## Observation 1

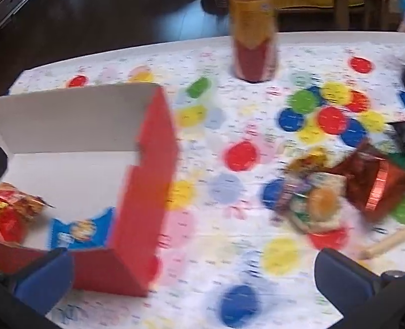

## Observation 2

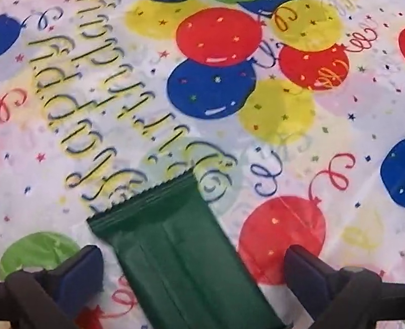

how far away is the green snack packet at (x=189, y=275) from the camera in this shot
The green snack packet at (x=189, y=275) sits about 15.2 centimetres away.
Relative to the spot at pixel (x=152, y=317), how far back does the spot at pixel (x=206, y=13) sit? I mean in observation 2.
About 7.5 centimetres.
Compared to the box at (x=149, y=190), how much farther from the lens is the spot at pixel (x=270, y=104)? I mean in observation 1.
The spot at pixel (x=270, y=104) is 15.3 centimetres farther back.
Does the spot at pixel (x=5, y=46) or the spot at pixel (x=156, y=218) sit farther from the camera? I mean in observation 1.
That's the spot at pixel (x=5, y=46).
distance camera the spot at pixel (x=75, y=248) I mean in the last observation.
The depth is 15.9 centimetres.
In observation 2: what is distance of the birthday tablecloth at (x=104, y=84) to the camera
Estimated at 19.4 centimetres.
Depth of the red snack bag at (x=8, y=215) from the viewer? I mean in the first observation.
Depth: 39.3 centimetres.
